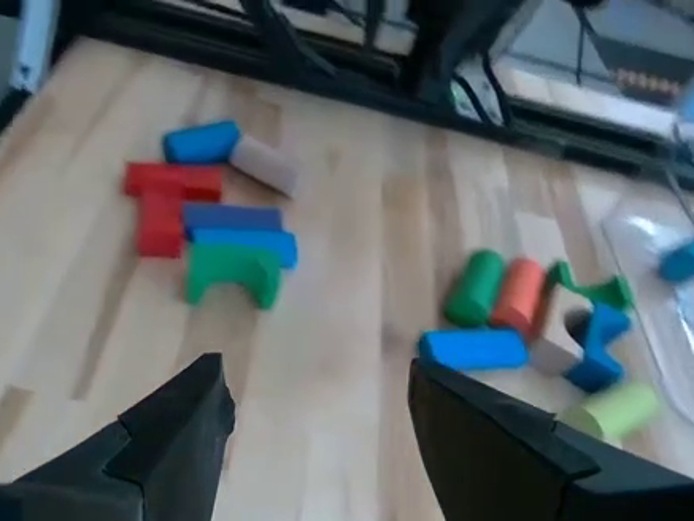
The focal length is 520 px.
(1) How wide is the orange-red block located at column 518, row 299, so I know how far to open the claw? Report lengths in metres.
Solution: Around 0.028 meters.
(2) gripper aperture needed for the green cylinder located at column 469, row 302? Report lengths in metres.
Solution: Around 0.029 meters.
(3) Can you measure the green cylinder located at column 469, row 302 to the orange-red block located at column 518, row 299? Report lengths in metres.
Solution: Around 0.038 meters.
